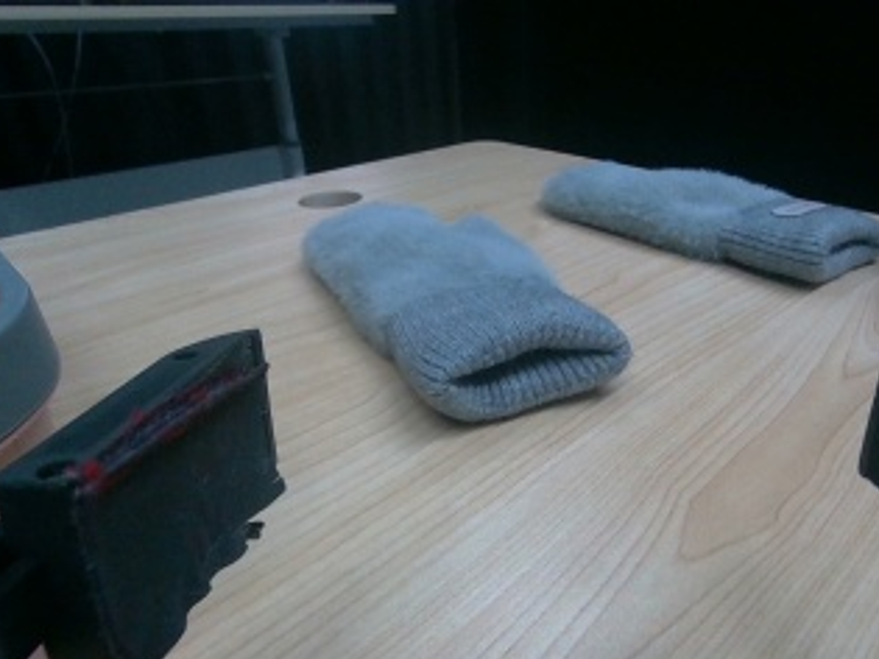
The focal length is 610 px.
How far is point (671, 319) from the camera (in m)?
0.294
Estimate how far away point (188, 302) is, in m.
0.316
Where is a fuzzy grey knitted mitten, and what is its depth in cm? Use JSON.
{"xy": [712, 216], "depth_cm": 35.5}
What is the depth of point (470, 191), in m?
0.500
